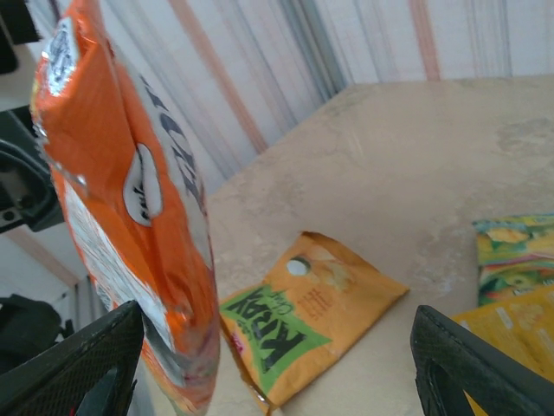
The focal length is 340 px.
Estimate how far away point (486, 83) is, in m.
0.569
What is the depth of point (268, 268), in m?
0.472
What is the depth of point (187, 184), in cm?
9.6
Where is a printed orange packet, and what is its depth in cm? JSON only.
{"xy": [114, 146], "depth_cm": 8.3}
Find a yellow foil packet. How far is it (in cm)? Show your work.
Position in the image: (289, 325)
Edges: (238, 365), (363, 260)
Size in the image = sqrt((363 - 238)^2 + (365 - 260)^2) = 163 px
Actual size: about 17.2 cm
Depth = focal length * actual size / size in the image = 340 * 17.2 / 163 = 35.9 cm
